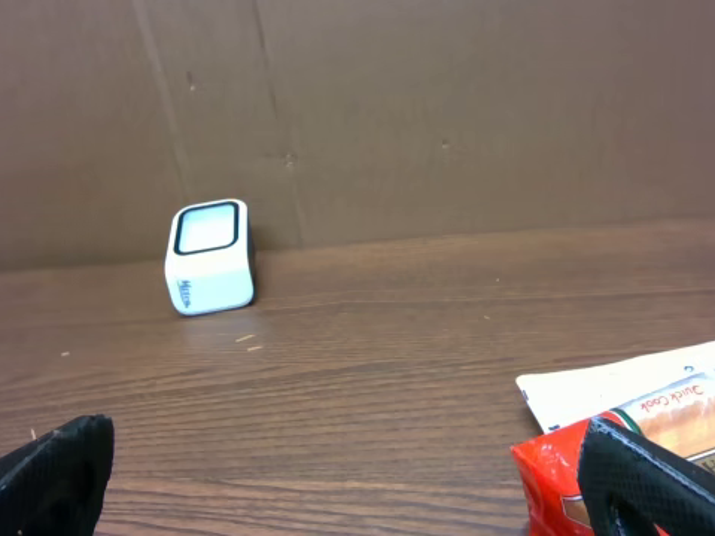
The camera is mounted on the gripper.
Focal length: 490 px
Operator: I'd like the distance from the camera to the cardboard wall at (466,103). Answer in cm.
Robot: 56.6 centimeters
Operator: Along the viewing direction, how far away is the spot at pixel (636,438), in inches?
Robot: 3.3 inches
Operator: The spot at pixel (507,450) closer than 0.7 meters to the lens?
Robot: yes
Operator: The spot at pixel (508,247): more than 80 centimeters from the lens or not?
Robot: no
